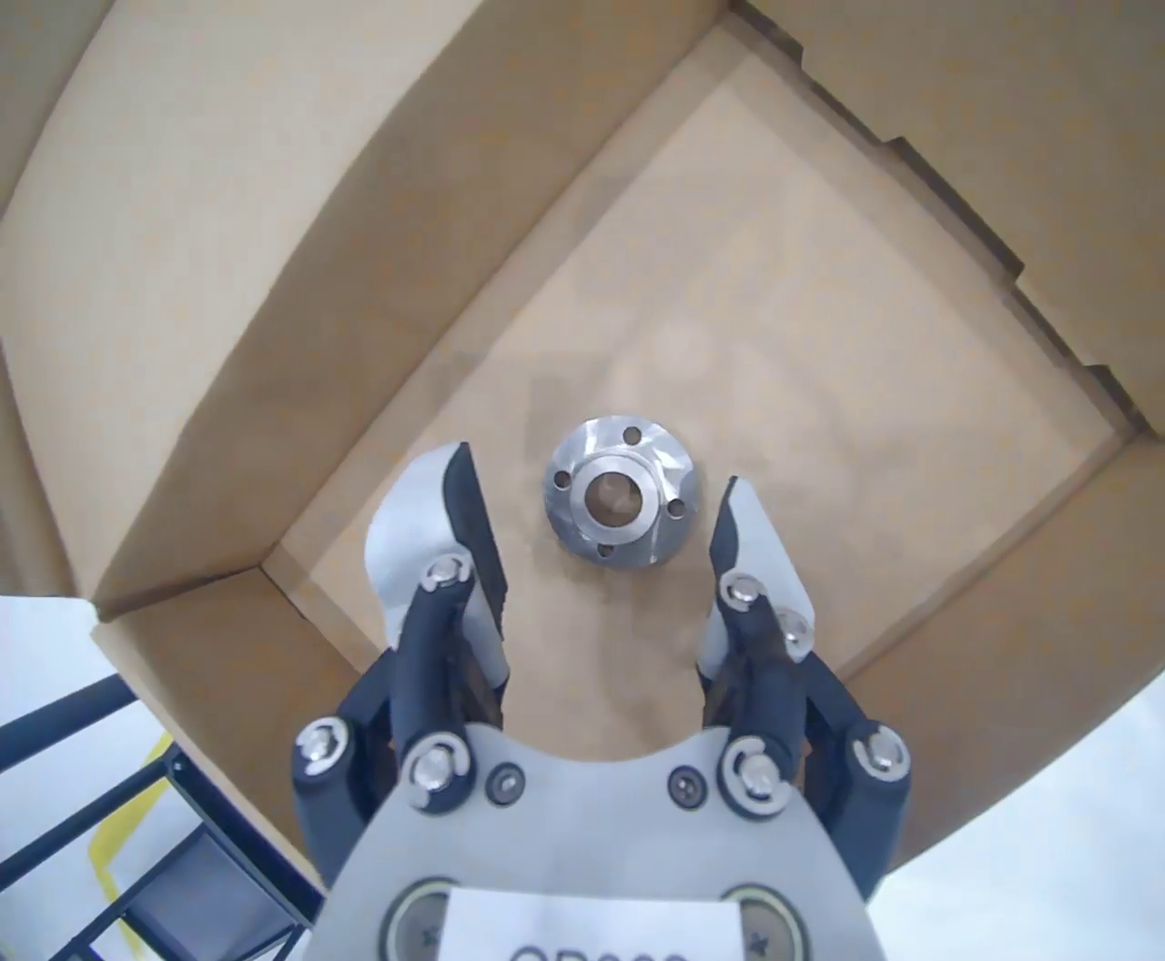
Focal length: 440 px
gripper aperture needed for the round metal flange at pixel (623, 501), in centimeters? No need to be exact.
The round metal flange at pixel (623, 501): about 5 centimeters.
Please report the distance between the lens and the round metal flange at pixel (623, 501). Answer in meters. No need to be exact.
The round metal flange at pixel (623, 501) sits about 0.15 meters away.
